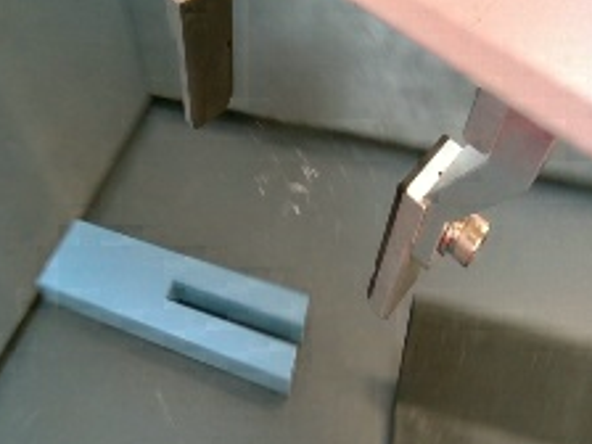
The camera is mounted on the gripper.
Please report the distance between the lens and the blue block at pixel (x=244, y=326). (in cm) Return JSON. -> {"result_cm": 23.2}
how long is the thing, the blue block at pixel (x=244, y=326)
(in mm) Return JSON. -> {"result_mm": 147}
